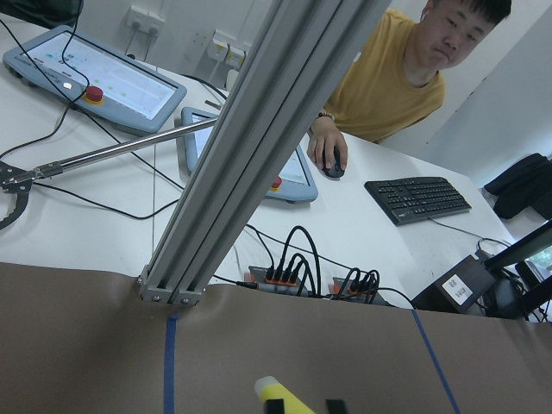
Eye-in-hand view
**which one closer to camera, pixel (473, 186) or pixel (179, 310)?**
pixel (179, 310)

